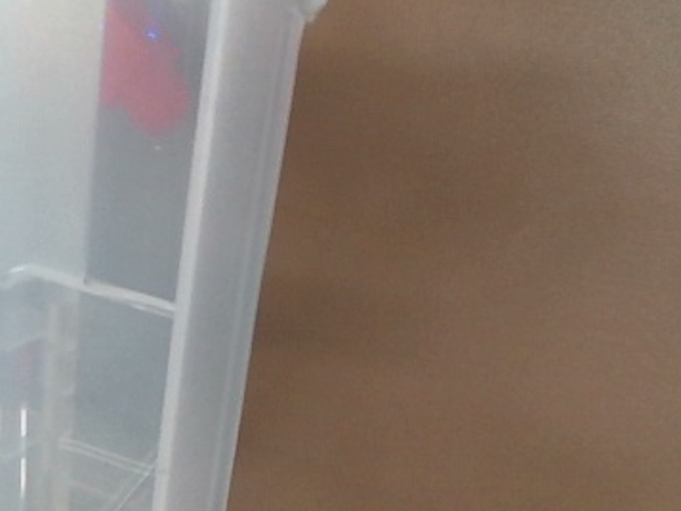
The surface at 73,317 lies at roughly 24 cm from the camera.
The surface at 233,504 lies at roughly 35 cm from the camera.
The surface at 189,332 lies at roughly 18 cm from the camera.
